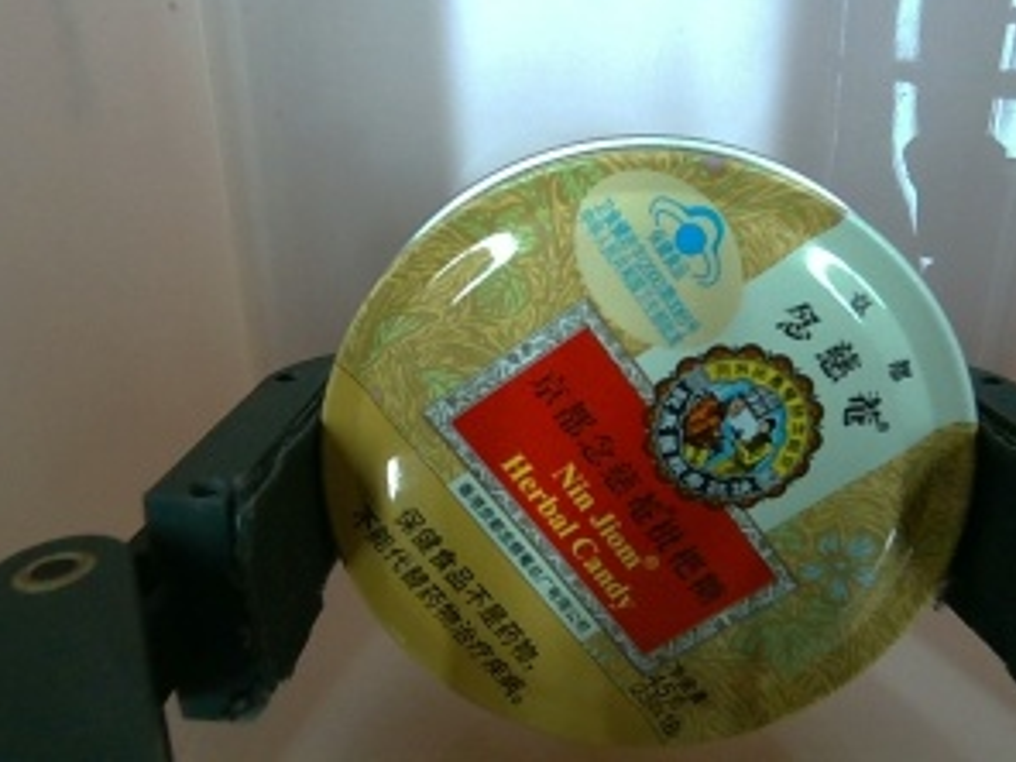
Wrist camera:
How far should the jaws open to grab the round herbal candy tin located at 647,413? 6.0 cm
